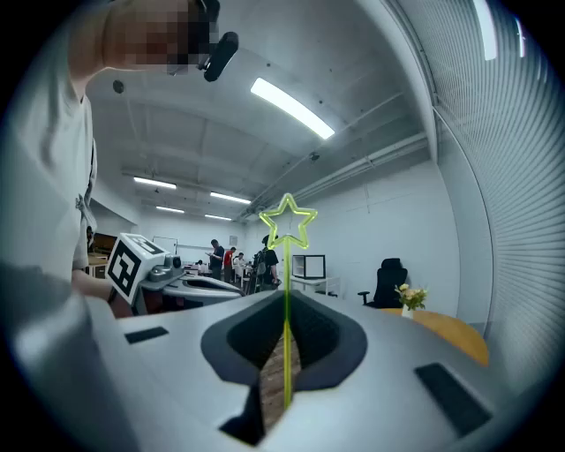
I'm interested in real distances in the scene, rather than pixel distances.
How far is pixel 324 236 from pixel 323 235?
3.9 cm

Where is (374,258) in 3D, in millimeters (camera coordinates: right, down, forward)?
(1628, 626, 2148)

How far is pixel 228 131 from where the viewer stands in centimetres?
250.7

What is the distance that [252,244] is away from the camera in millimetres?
6156

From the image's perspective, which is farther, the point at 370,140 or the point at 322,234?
the point at 322,234

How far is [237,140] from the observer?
9.095 feet

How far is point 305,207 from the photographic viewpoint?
400.7cm

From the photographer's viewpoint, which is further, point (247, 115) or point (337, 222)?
point (337, 222)

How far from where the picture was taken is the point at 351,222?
266.0 centimetres

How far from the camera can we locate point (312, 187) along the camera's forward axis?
297.1 centimetres

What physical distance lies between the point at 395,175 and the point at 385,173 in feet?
0.723

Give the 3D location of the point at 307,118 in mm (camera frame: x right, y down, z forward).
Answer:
(279, -1362, 1449)

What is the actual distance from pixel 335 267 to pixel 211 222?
593.4 centimetres

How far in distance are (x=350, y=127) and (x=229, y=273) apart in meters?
5.979

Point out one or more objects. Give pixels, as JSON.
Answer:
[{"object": "star stick", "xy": [287, 266]}]

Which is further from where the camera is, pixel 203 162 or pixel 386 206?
pixel 203 162

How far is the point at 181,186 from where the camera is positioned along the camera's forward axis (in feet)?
13.186

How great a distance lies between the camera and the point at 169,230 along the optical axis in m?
5.257
